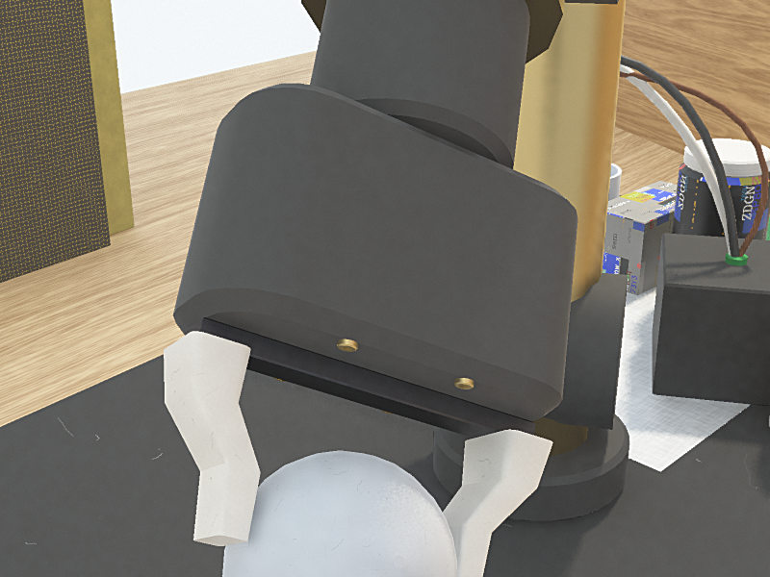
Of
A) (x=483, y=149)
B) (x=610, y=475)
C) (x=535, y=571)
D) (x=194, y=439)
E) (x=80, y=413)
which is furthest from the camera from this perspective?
(x=80, y=413)

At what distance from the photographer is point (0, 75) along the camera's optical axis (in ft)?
10.892

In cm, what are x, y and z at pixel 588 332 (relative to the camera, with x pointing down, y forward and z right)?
(2.7, 67.6, 12.8)

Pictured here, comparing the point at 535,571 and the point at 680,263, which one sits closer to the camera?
the point at 535,571

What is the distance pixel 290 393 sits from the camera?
2.872 feet

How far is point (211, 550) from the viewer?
688mm

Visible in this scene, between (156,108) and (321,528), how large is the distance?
562.1 cm

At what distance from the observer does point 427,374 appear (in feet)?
0.898

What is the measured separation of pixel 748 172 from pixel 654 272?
15.9 cm

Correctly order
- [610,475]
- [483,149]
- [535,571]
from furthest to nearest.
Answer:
[610,475]
[535,571]
[483,149]

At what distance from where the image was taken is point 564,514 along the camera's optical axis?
0.708 m

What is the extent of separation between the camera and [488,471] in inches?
11.39

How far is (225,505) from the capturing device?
0.245 metres

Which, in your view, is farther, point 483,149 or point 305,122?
point 483,149

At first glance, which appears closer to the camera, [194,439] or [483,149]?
[194,439]

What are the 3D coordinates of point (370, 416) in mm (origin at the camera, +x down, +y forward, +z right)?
(100, 841, -12)

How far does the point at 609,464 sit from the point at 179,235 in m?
3.331

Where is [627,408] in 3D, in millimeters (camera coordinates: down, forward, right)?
(95, 850, 191)

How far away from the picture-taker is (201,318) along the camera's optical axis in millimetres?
260

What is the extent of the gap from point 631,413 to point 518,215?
58.6 centimetres

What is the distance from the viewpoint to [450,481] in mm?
733

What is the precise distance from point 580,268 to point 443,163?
0.416 meters

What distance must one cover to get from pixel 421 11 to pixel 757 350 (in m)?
0.623
